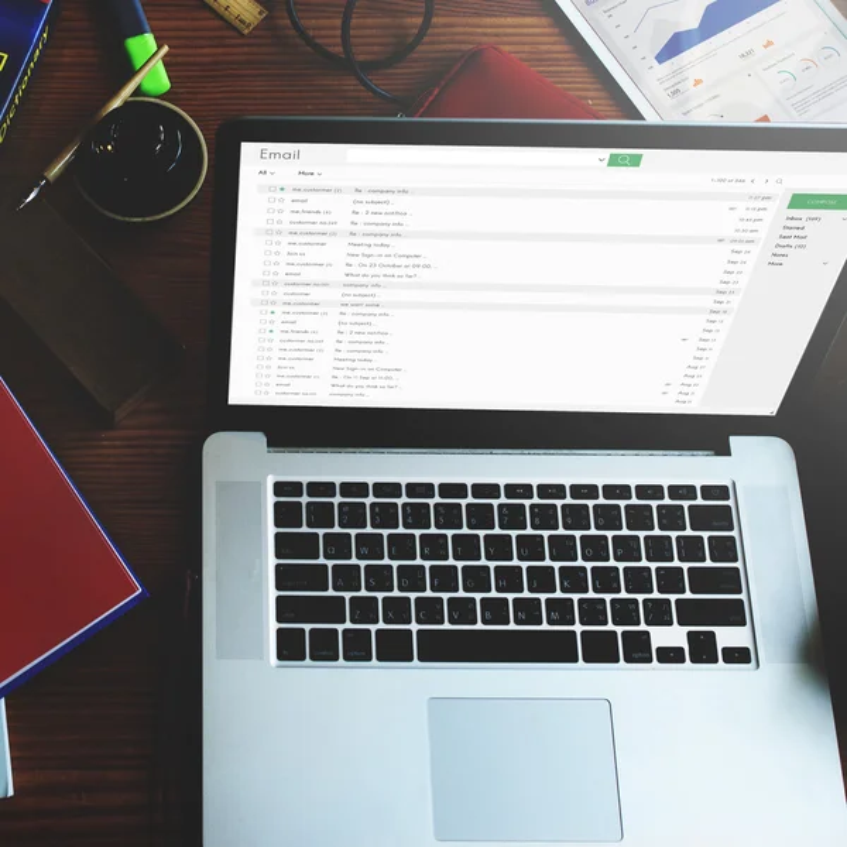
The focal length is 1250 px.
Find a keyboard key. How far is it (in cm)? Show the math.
Pixel: (497, 645)
Edges: (418, 645), (575, 647)
Apparent size = √((575 - 418)² + (647 - 645)²) = 157 px
True size ≈ 9.1 cm
Depth = focal length × true size / apparent size = 1250 × 9.1 / 157 = 72.5 cm
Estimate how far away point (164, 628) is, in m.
0.736
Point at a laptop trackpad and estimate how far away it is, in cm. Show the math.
Pixel: (523, 771)
Edges: (431, 760), (616, 781)
Apparent size = √((616 - 431)² + (781 - 760)²) = 186 px
True size ≈ 10.6 cm
Depth = focal length × true size / apparent size = 1250 × 10.6 / 186 = 71.2 cm
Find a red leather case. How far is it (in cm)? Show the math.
Pixel: (499, 91)
Edges: (424, 93), (600, 116)
Apparent size = √((600 - 424)² + (116 - 93)²) = 177 px
True size ≈ 11.3 cm
Depth = focal length × true size / apparent size = 1250 × 11.3 / 177 = 79.8 cm
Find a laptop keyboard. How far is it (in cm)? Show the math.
Pixel: (507, 572)
Edges: (274, 568), (744, 580)
Apparent size = √((744 - 274)² + (580 - 568)²) = 470 px
True size ≈ 27.5 cm
Depth = focal length × true size / apparent size = 1250 × 27.5 / 470 = 73.1 cm
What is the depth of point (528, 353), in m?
0.711
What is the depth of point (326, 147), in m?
0.643
